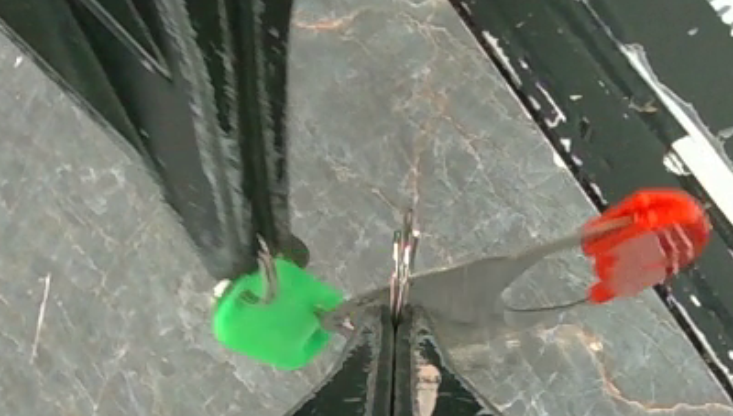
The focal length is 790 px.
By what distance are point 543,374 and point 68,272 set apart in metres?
0.376

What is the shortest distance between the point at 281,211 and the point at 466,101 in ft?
1.196

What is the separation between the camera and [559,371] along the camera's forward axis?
432 millimetres

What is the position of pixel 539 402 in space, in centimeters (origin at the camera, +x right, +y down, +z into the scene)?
(9.6, 10.8, 43.3)

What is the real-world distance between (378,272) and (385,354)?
0.378m

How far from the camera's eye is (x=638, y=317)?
1.375 ft

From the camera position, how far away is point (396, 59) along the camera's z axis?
1.727 ft

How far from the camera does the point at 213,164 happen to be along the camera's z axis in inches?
5.30

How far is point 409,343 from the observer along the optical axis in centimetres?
12.4

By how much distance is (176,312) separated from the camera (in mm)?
560

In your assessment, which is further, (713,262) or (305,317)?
(713,262)

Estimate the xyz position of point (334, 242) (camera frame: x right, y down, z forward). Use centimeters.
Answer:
(-2.0, 2.3, 51.6)

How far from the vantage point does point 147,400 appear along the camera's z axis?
0.555m

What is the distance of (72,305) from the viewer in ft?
1.991

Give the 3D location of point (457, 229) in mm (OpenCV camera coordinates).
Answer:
(55, 14, 479)

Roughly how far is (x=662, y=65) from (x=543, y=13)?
0.270 feet

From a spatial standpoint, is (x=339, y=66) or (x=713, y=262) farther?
(x=339, y=66)

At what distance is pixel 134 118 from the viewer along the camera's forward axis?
0.492 feet

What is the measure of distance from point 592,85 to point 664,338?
5.98 inches

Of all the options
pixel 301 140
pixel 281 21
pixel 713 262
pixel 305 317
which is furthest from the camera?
pixel 301 140

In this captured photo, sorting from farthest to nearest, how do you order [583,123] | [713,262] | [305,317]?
[583,123], [713,262], [305,317]

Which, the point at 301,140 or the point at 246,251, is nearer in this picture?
the point at 246,251

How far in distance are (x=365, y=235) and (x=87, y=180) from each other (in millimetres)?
253
